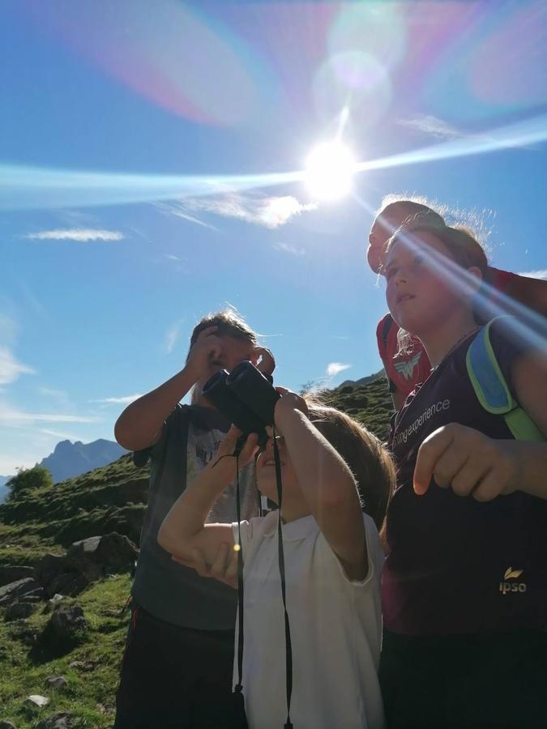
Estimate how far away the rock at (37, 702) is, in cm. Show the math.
Edges: (28, 696), (48, 704)
True size ≈ 24.6 cm
Apparent size = √((48 − 28)² + (704 − 696)²) = 22 px
Focal length ≈ 540 px
Depth = focal length × true size / apparent size = 540 × 24.6 / 22 = 603.8 cm
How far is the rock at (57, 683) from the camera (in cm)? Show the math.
Edges: (44, 682), (67, 682)
True size ≈ 28.1 cm
Apparent size = 67 − 44 = 23 px
Depth = focal length × true size / apparent size = 540 × 28.1 / 23 = 659.7 cm
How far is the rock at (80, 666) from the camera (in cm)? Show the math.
Edges: (68, 665), (96, 665)
True size ≈ 37.5 cm
Apparent size = 96 − 68 = 28 px
Depth = focal length × true size / apparent size = 540 × 37.5 / 28 = 723.2 cm
